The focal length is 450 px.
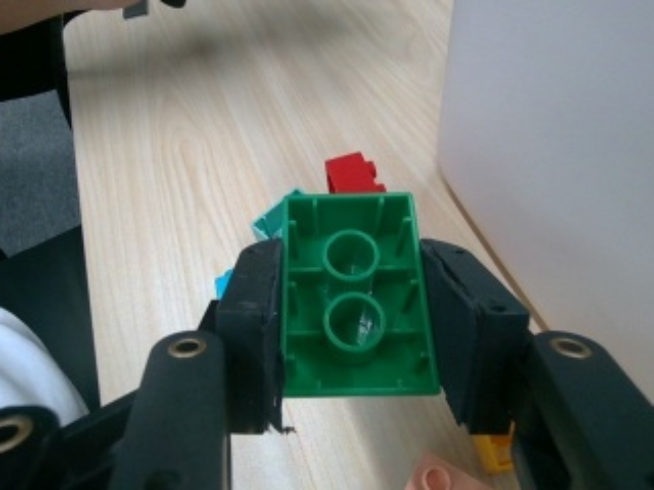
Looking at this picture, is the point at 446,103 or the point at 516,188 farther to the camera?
the point at 446,103

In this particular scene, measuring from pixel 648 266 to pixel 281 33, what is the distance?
29.9 cm

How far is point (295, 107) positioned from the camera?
0.954 feet

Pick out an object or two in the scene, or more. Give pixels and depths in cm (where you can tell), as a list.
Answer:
- green brick (354, 307): 9.5 cm
- peach brick (436, 476)
- yellow brick (495, 452): 16.4 cm

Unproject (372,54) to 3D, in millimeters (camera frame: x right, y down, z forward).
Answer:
(32, -135, 313)

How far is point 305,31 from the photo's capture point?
0.336 meters

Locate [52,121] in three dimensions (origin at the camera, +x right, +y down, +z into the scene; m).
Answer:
(-0.804, -0.362, 1.262)

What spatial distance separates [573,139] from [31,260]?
0.353 metres

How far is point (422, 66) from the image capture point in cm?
30.1

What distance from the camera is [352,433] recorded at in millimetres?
182

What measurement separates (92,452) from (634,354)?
0.494ft

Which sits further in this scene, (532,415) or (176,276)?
(176,276)

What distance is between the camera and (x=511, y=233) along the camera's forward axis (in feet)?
0.609

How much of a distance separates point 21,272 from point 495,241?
12.64 inches

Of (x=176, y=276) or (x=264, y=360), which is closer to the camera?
(x=264, y=360)

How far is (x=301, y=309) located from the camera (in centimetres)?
9.8

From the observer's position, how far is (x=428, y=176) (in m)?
0.250

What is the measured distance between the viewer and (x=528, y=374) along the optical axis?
2.78 inches
